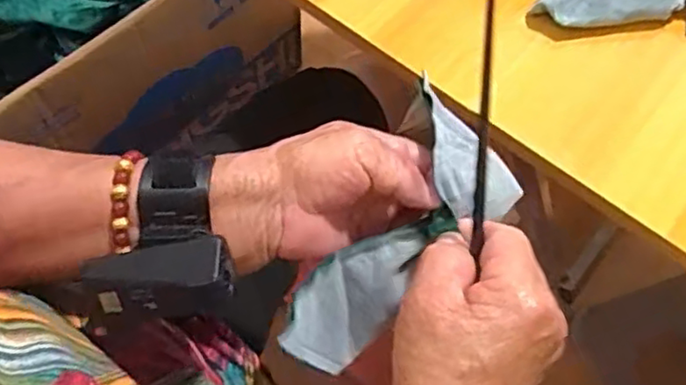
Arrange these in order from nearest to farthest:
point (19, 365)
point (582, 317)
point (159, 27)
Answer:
point (19, 365)
point (159, 27)
point (582, 317)

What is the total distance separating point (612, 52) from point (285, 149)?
0.868 feet

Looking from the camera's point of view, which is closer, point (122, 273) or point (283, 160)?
point (122, 273)

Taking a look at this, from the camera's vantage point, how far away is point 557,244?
0.846 meters

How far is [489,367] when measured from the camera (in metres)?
0.277

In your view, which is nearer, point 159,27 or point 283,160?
point 283,160

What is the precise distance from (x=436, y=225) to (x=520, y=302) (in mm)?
71

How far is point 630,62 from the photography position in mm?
457

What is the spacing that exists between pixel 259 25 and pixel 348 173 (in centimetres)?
55.0

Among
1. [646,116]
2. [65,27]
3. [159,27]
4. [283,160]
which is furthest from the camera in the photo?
[65,27]

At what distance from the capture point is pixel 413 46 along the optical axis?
453 mm

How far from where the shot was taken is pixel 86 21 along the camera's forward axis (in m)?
0.761

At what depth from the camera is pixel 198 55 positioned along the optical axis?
77.3 cm

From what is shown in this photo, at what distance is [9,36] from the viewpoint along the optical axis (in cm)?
77.3

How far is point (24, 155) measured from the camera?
0.317m

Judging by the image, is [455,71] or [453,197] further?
[455,71]

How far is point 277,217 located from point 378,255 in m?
0.059

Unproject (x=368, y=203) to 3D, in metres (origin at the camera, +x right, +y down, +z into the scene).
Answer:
(0.015, 0.006, 0.374)

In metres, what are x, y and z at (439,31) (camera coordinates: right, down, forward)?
(0.067, -0.114, 0.458)

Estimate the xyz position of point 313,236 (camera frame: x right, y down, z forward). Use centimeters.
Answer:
(-1.6, 2.3, 34.0)

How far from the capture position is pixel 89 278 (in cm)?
29.4

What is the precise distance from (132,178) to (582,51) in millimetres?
320

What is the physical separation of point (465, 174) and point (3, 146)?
0.236 metres
